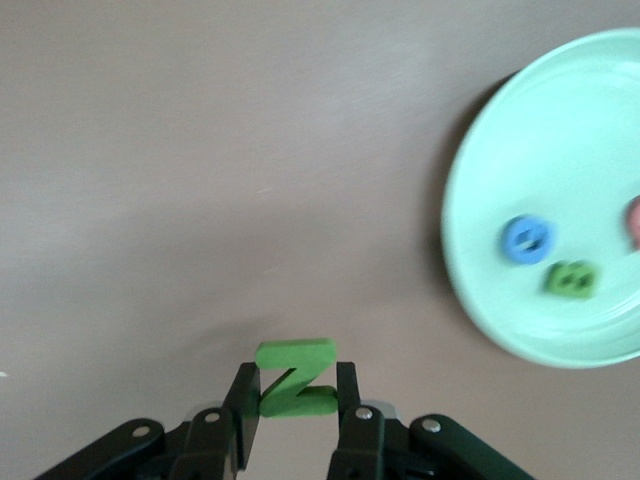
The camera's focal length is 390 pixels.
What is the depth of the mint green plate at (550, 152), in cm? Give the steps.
Actual size ~ 18.0 cm
Edges: (541, 57), (541, 363)
Apparent size = 363 - 57 = 306 px
Distance from the camera = focal length * actual size / apparent size = 390 * 18.0 / 306 = 22.9 cm
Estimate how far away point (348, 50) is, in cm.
22.3
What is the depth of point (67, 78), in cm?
21.3
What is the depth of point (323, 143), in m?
0.232
